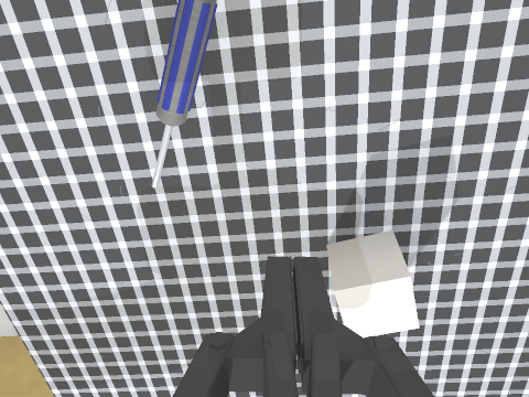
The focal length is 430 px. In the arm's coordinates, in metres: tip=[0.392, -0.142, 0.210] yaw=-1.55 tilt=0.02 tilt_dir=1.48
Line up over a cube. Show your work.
Cube: pixel (373, 285)
Spot straight below the gripper: (285, 124)
Gap right in the picture ~ 0.056 m
Gap up in the picture ~ -0.084 m
Picture right, in the arm's axes = (cos(yaw), sin(yaw)) = (cos(-1.55), sin(-1.55)) = (0.021, -1.000)
Picture up, in the arm's axes = (-sin(yaw), cos(yaw)) = (1.000, 0.021)
Move = gap right * picture right + gap up * picture up = 0.056 * (0.021, -1.000) + (-0.084) * (1.000, 0.021) = (-0.083, -0.058) m
Goal = tip + move = (0.392, -0.142) + (-0.083, -0.058) = (0.309, -0.200) m
Distance to move = sqrt((-0.083)**2 + (-0.058)**2) = 0.101 m
Already lined up (within 0.02 m)? 0.101 >= 0.02, so no
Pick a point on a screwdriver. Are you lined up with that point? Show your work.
Screwdriver: pixel (182, 67)
Spot straight below the gripper: (285, 124)
Gap right in the picture ~ -0.056 m
Gap up in the picture ~ 0.038 m
Picture right, in the arm's axes = (cos(yaw), sin(yaw)) = (cos(-1.55), sin(-1.55)) = (0.021, -1.000)
Picture up, in the arm's axes = (-sin(yaw), cos(yaw)) = (1.000, 0.021)
Move = gap right * picture right + gap up * picture up = -0.056 * (0.021, -1.000) + 0.038 * (1.000, 0.021) = (0.037, 0.057) m
Goal = tip + move = (0.392, -0.142) + (0.037, 0.057) = (0.429, -0.085) m
Distance to move = sqrt(0.037**2 + 0.057**2) = 0.068 m
Lined up (within 0.02 m)? 0.068 >= 0.02, so no
